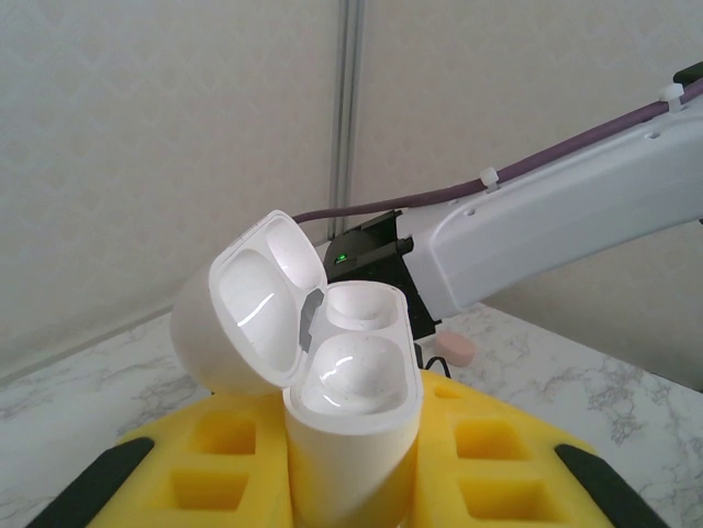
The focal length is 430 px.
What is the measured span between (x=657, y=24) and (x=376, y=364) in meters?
0.704

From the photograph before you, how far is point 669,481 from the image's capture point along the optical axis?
46.1cm

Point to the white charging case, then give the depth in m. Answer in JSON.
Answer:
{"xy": [352, 430], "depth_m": 0.057}

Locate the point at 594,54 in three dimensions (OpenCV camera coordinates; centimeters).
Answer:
(34.9, -29.6, 60.3)

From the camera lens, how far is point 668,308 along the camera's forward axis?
64.5cm

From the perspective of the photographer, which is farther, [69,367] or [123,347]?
[123,347]

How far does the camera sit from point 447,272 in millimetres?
234

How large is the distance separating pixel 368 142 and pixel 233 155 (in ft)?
0.987

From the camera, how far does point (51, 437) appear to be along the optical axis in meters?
0.452

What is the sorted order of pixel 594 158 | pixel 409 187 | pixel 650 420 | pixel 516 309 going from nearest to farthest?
pixel 594 158 → pixel 650 420 → pixel 516 309 → pixel 409 187

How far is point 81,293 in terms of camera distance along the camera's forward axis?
0.587 meters

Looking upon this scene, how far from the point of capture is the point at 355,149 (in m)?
0.910

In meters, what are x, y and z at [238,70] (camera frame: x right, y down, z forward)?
(-0.171, -0.297, 0.659)

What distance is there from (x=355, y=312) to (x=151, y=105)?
0.583 meters

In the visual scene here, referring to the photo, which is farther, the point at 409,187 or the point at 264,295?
the point at 409,187

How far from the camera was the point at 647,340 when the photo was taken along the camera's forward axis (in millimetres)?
676

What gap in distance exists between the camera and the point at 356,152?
913mm

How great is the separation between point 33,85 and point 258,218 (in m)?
0.403
